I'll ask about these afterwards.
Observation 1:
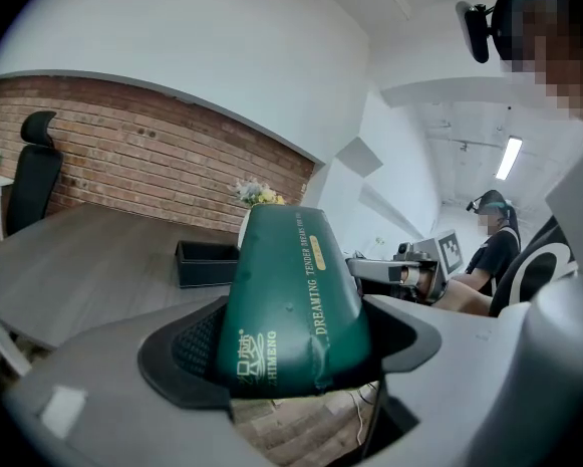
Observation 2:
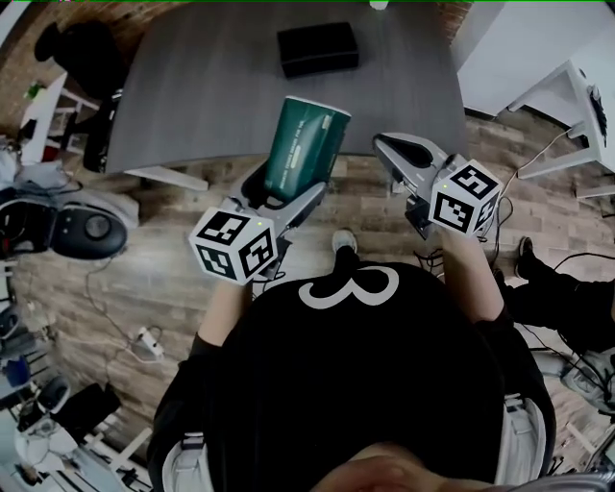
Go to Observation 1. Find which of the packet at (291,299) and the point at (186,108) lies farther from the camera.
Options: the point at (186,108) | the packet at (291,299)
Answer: the point at (186,108)
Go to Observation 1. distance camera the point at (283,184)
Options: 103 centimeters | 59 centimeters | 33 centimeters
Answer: 103 centimeters
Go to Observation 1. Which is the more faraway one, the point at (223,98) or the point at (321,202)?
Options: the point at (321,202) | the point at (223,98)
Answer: the point at (321,202)
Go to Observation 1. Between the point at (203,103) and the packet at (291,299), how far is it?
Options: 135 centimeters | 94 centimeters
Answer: 94 centimeters
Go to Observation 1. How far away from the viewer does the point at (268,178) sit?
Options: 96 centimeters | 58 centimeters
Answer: 96 centimeters
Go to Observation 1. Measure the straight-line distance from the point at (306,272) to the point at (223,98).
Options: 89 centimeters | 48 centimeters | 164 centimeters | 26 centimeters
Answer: 89 centimeters
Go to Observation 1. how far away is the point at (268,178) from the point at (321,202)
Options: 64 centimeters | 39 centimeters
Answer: 39 centimeters
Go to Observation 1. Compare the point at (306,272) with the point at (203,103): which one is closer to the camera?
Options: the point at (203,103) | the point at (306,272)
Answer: the point at (306,272)
